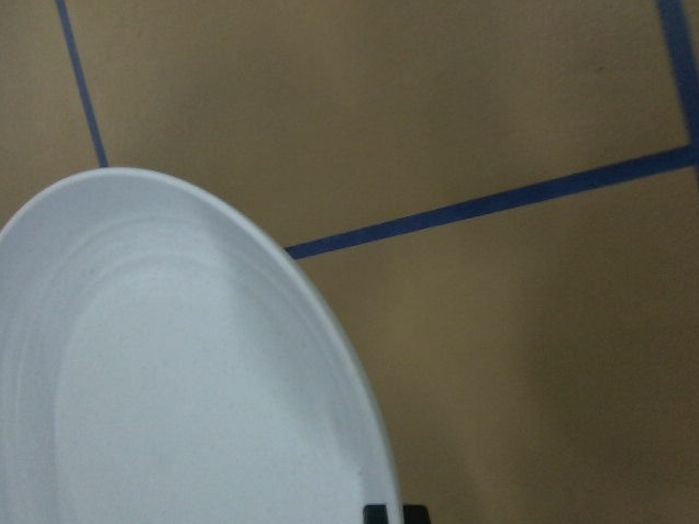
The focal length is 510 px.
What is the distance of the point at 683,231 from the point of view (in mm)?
241

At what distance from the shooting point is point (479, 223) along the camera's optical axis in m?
0.28

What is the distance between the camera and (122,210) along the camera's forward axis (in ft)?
0.62

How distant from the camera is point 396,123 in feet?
0.97

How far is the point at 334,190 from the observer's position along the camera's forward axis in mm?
321

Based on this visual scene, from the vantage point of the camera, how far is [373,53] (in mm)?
296

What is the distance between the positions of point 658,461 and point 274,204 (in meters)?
0.27

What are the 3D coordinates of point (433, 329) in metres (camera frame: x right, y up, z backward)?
(0.051, -0.040, -0.306)

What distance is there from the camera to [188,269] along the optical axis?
0.623 ft

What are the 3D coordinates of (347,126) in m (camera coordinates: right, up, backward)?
(-0.001, 0.083, -0.311)

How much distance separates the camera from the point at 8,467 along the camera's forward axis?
22.8cm

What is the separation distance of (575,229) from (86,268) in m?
0.23

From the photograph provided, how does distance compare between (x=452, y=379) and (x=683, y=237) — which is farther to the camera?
(x=452, y=379)

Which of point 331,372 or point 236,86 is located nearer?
point 331,372

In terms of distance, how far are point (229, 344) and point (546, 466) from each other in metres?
0.21

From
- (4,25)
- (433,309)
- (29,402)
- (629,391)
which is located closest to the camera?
(29,402)

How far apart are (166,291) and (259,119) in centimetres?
18.1

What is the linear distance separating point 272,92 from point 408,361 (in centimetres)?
19.4

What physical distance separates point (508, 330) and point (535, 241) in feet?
0.17

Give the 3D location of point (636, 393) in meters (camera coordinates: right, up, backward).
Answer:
(0.148, -0.068, -0.261)

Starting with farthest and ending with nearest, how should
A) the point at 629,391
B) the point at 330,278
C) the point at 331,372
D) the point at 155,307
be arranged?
the point at 330,278, the point at 629,391, the point at 155,307, the point at 331,372

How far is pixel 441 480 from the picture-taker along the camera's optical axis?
319 millimetres

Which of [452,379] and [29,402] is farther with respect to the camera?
[452,379]
